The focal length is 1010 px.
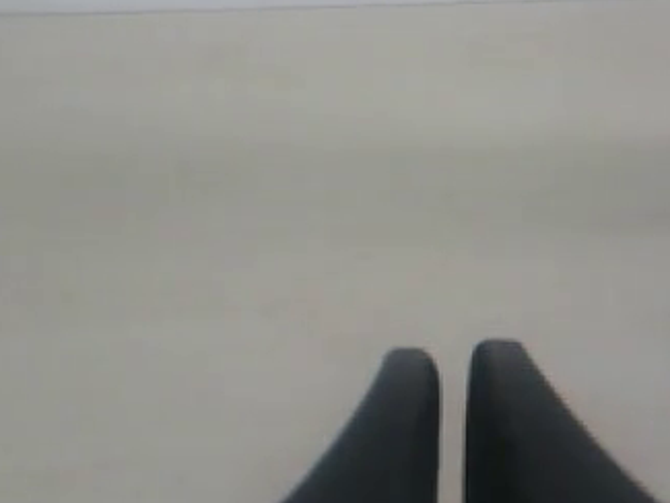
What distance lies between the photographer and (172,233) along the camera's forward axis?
47.5cm

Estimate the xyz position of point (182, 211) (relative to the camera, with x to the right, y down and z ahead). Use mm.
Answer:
(-71, -19, 490)

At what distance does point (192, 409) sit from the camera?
15.07 inches

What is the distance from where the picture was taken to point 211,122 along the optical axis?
1.840 feet

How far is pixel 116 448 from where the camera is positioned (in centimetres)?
37.0

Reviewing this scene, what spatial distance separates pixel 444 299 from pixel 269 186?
12.3cm

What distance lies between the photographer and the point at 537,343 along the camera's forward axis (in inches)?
15.56

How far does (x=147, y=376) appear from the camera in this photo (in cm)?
39.9

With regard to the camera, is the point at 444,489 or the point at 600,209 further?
the point at 600,209

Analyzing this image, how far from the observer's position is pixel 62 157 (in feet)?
1.768

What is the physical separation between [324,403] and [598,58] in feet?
1.063

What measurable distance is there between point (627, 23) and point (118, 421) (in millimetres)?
426

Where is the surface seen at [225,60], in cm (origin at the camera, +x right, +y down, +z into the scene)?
(-6.6, -11.6, 62.3)

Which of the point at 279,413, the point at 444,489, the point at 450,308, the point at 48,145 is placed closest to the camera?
the point at 444,489

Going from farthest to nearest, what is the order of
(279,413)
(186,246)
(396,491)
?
1. (186,246)
2. (279,413)
3. (396,491)

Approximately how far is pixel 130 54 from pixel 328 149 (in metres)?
0.177

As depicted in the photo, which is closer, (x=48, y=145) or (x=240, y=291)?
(x=240, y=291)

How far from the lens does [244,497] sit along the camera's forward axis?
13.65 inches

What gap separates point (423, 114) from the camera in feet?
1.817

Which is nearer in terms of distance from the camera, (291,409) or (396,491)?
(396,491)

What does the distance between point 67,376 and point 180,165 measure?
0.501ft

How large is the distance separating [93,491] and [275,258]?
0.136 m

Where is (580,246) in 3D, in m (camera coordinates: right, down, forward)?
(0.110, -0.002, 0.446)
